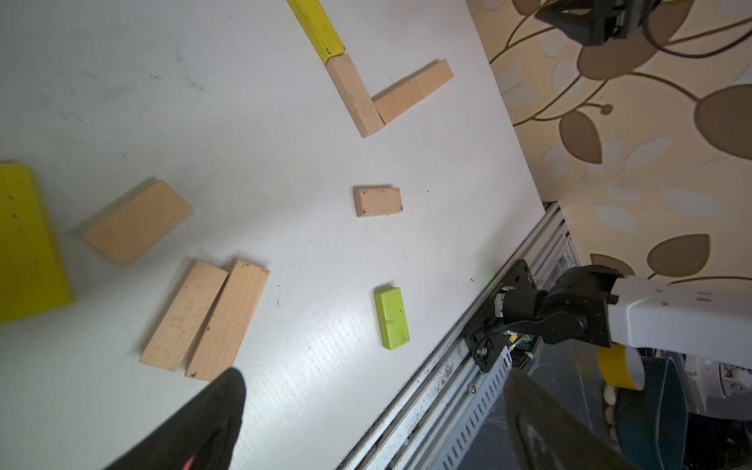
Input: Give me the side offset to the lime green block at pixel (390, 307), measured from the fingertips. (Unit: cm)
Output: 1.8 cm right
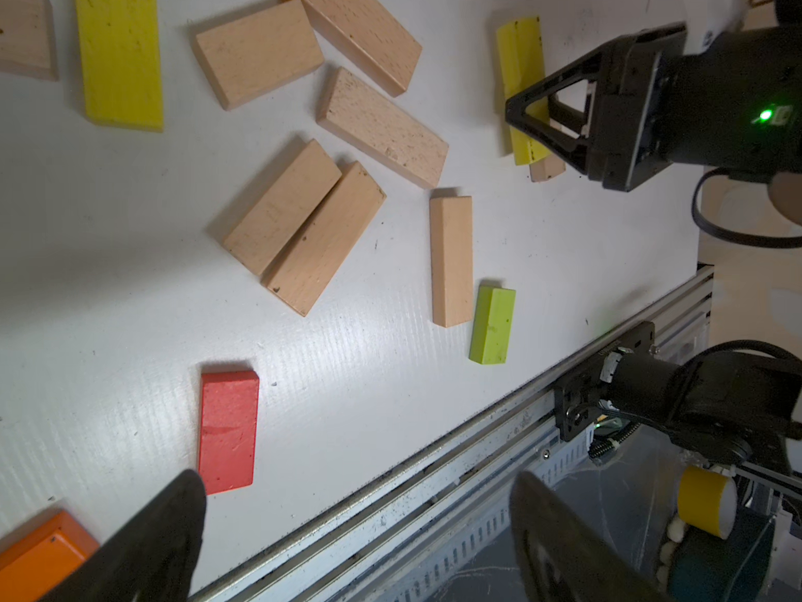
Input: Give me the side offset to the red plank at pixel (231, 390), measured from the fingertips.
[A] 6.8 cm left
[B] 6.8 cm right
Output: [A] 6.8 cm left
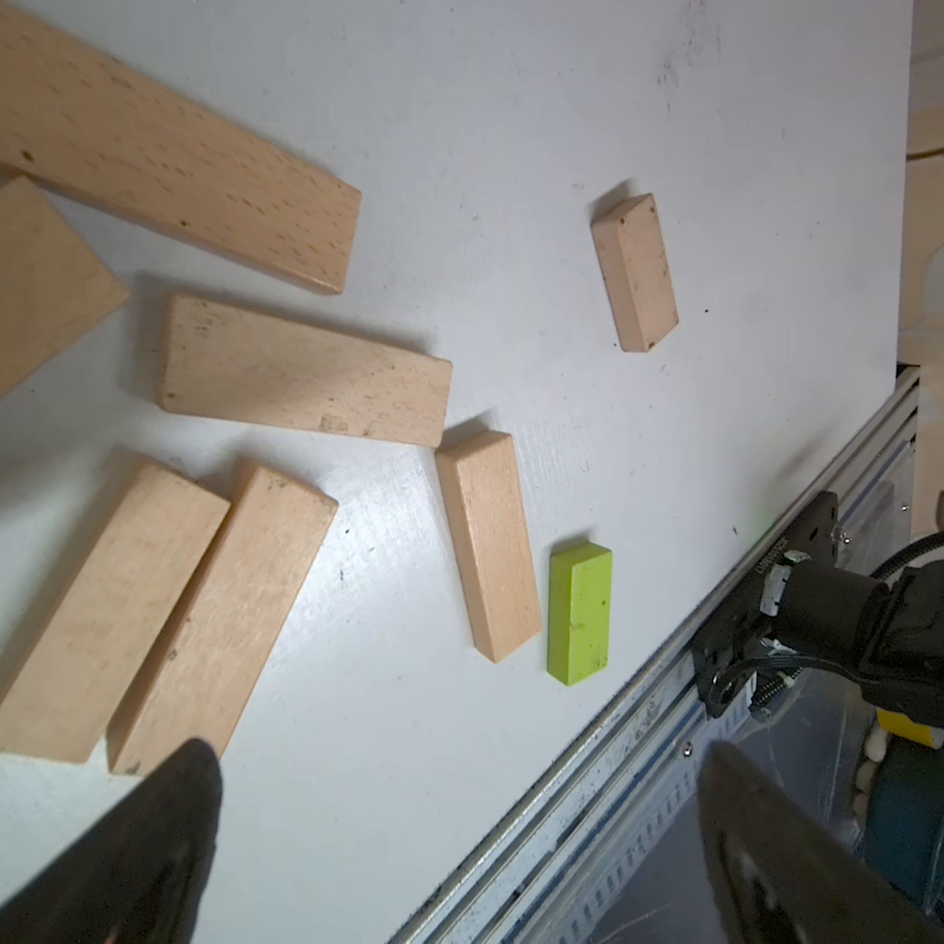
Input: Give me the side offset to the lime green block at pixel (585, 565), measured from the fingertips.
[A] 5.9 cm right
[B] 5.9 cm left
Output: [A] 5.9 cm right
